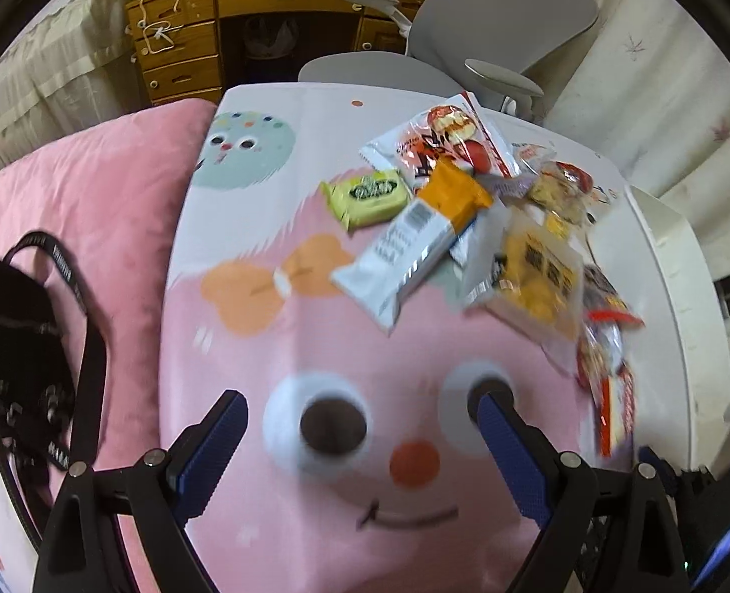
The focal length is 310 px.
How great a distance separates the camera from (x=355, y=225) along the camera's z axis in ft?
0.741

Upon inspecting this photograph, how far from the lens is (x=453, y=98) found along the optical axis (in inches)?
9.00

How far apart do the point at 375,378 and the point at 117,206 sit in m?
0.446

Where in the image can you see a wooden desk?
[186,48]

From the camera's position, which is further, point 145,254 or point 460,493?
point 145,254

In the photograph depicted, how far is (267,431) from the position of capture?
0.169 metres

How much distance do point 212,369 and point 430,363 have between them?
145mm

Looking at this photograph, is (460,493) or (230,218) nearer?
(460,493)

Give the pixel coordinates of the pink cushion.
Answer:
[87,197]

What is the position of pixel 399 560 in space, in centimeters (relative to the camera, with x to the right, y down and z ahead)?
(2.4, 17.4, 14.7)

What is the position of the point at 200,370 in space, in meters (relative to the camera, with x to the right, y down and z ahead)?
(-0.107, 0.047, 0.175)

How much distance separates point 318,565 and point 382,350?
155 millimetres

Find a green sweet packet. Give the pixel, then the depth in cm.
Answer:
[369,195], 22.6 cm

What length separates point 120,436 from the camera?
24.2 centimetres

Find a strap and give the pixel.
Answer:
(90, 389)

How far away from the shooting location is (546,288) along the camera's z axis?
7.63 inches

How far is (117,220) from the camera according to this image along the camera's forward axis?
32.9 centimetres

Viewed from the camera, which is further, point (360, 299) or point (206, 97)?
point (206, 97)

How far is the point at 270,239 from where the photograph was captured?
21.8cm

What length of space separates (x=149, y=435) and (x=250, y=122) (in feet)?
1.211

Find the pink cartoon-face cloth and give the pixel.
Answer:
(311, 352)

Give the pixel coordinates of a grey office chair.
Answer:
[501,23]

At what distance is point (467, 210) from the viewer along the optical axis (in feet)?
0.684
